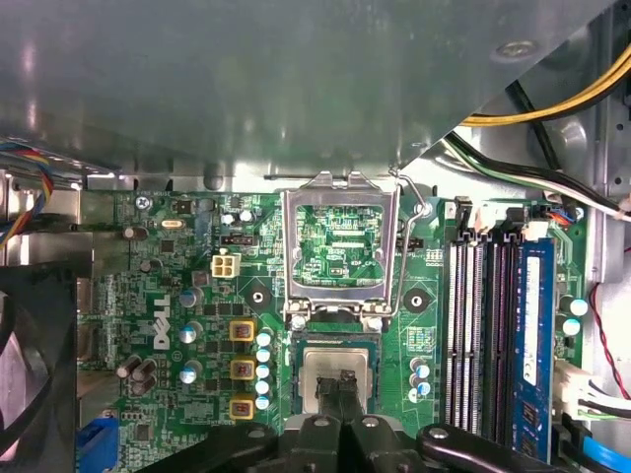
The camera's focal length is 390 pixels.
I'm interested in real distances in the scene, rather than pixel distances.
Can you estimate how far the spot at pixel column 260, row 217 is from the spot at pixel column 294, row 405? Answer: 0.090 meters
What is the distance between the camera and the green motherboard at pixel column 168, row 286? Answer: 0.186 meters
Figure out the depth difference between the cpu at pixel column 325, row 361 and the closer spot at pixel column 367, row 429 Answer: 0.074 meters
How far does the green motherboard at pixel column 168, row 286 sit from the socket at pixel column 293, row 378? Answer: 0.074 meters
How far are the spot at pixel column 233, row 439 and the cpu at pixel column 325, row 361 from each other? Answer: 0.085 meters
